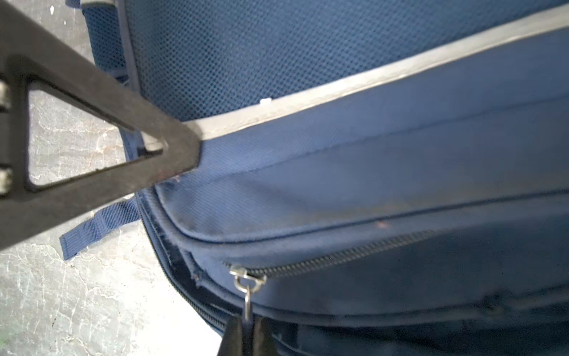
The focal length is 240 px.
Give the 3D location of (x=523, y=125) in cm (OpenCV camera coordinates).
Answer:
(7.4, -1.5, 9.0)

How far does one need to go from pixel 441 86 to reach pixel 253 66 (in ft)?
0.23

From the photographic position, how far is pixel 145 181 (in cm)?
8.6

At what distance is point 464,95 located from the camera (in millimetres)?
93

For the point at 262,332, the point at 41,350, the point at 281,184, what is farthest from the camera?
the point at 41,350

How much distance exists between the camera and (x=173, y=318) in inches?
7.79

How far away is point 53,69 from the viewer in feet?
0.20

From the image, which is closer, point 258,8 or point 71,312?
point 258,8

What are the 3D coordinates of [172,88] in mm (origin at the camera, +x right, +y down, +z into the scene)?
(-53, -39, 108)

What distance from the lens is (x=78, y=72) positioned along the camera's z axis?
68mm

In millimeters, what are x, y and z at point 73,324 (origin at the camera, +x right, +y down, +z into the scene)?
(-215, 141, 211)

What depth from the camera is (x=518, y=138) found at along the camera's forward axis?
0.291 feet

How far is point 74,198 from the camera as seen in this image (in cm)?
7.0

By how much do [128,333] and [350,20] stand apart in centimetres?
27.7

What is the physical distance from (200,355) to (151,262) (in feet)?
0.29

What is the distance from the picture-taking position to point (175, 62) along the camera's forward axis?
0.358ft

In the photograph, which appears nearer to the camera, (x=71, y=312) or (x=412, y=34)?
(x=412, y=34)

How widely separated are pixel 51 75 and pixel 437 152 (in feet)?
0.40

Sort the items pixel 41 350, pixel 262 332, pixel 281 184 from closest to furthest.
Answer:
pixel 262 332, pixel 281 184, pixel 41 350

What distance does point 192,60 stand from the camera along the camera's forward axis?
0.11 metres

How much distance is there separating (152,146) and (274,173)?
5.0 cm

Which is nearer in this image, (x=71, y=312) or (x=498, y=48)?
(x=498, y=48)

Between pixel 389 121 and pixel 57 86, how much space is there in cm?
11.0
